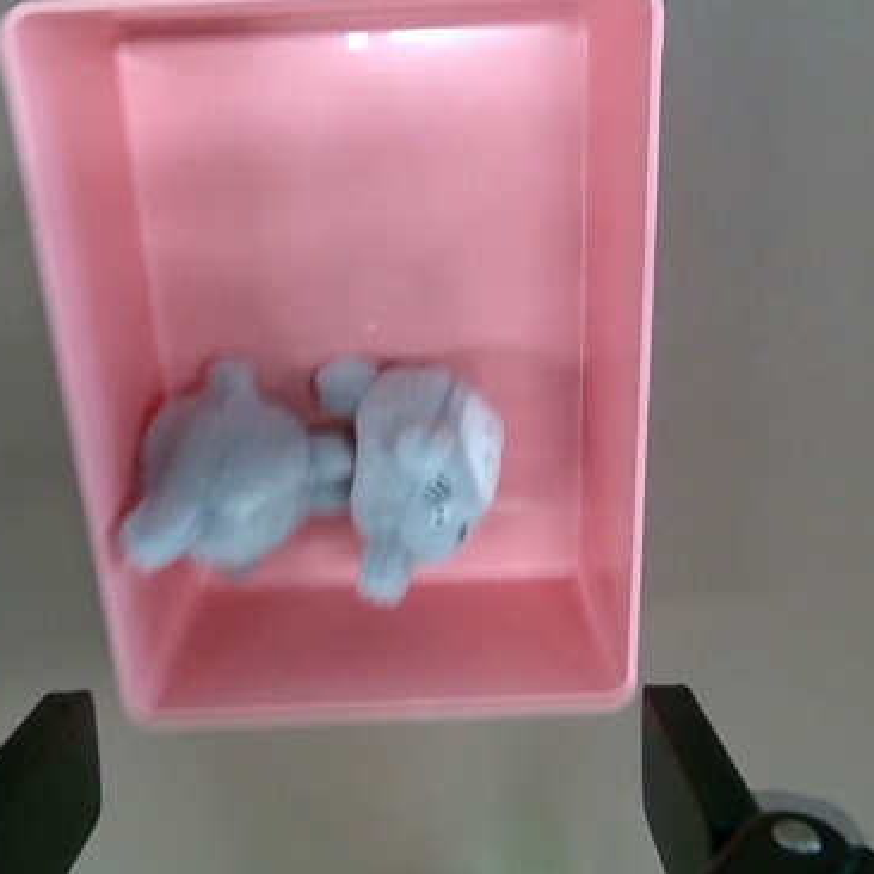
Is the gripper more to the left than the pink bin at pixel (330, 1) is?
(1) No
(2) Yes
1
The grey plush toy at pixel (321, 469) is to the right of the end effector, true?
(1) Yes
(2) No
2
What forward advance puts the fingertips level with the pink bin at pixel (330, 1)?
(1) 19.6 cm
(2) 9.3 cm
1
Figure out if the end effector must move up or down in its own image frame to point at the pink bin at pixel (330, 1).
(1) down
(2) up
2
